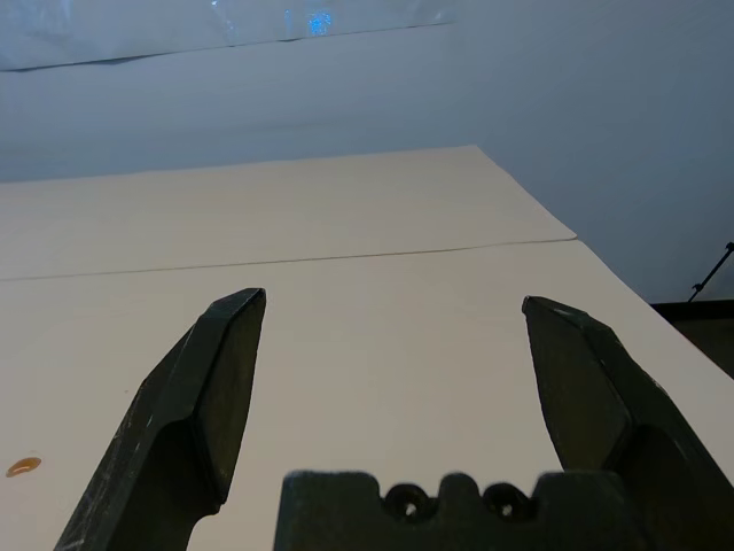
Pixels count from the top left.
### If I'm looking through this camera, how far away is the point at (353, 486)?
6.0 cm

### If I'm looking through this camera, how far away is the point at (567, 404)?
9.9 cm

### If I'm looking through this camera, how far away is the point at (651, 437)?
7.5 cm

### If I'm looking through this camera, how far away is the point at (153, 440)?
6.6 cm

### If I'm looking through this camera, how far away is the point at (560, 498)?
5.9 cm

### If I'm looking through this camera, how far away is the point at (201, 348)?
8.5 cm

